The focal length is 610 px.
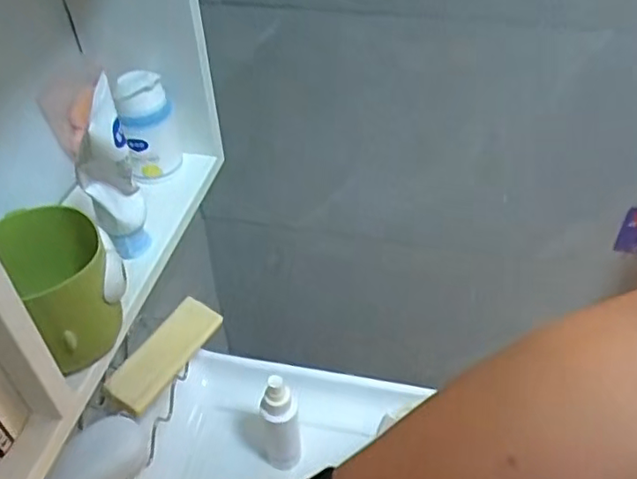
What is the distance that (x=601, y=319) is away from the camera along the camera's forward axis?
286 mm

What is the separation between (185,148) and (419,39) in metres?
0.25

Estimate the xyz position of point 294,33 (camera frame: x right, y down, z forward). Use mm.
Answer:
(-26, -217, 639)

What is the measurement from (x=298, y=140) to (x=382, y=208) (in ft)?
0.45

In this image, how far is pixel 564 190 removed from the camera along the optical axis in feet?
2.29

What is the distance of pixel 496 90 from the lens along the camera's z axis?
0.59m

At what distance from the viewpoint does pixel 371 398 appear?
0.72 metres

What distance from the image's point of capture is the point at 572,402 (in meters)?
0.29

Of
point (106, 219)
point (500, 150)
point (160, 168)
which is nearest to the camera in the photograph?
point (106, 219)

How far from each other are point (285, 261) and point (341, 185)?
0.17 meters

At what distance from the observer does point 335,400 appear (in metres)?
0.73

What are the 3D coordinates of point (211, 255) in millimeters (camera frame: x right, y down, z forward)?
(-160, 24, 902)

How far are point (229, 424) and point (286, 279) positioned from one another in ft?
0.82

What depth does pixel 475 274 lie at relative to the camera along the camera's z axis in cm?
81.6

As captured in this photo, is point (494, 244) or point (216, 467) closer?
point (216, 467)

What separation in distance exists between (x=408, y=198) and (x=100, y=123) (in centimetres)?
46.1

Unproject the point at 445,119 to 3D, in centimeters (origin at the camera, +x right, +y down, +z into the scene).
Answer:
(13.7, -12.8, 65.1)

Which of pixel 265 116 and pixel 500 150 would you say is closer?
pixel 500 150

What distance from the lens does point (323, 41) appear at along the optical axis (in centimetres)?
63.6

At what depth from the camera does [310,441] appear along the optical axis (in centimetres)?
71.0

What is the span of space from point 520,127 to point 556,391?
1.308 ft

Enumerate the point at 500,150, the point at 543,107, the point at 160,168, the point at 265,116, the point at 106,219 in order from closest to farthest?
the point at 106,219, the point at 160,168, the point at 543,107, the point at 500,150, the point at 265,116

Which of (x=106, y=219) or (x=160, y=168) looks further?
(x=160, y=168)
